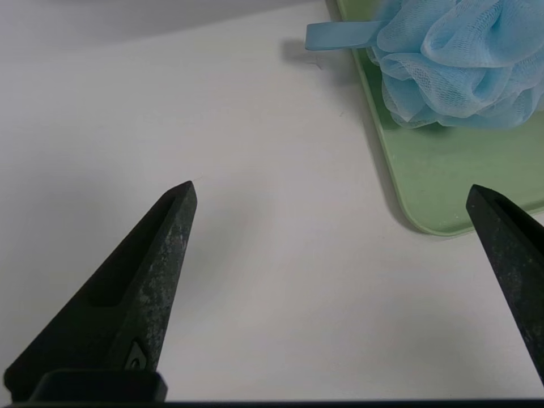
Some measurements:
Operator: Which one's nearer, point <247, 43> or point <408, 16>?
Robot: point <408, 16>
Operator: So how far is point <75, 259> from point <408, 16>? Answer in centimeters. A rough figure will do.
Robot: 29
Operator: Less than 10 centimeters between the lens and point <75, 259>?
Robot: no
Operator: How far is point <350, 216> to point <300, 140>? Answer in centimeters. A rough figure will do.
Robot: 7
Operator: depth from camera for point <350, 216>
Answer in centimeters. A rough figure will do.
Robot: 28
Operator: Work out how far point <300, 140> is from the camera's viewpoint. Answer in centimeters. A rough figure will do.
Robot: 30
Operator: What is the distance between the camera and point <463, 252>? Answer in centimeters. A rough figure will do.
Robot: 27
